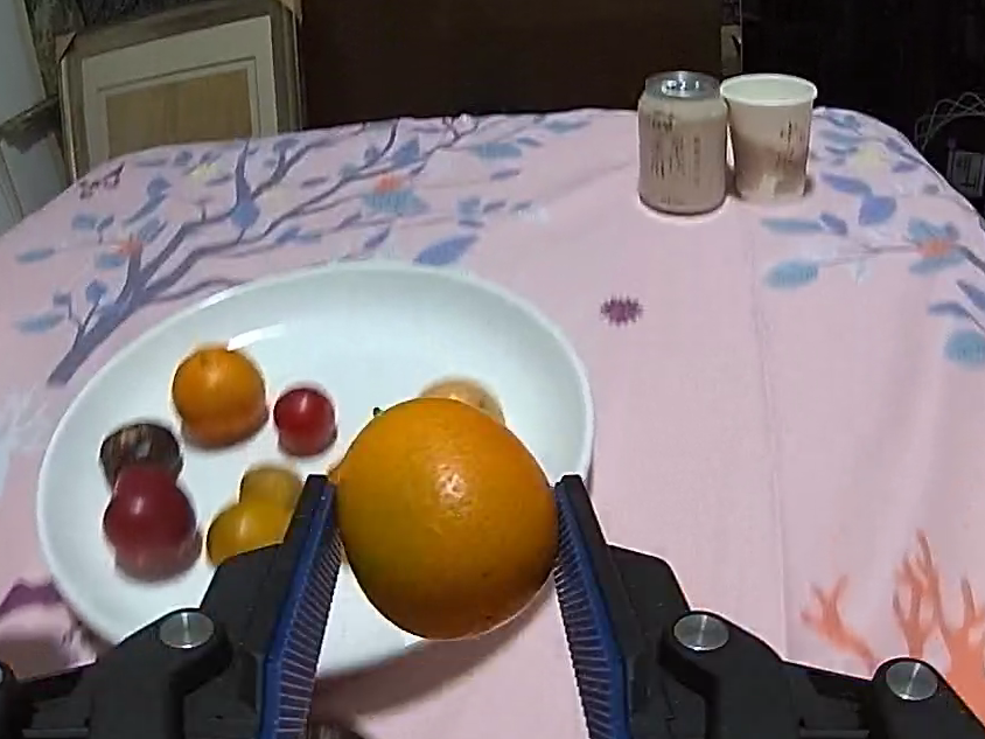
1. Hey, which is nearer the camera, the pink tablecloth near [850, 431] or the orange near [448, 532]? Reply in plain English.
The orange.
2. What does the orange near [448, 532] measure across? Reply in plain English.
That'd be about 3.6 cm.
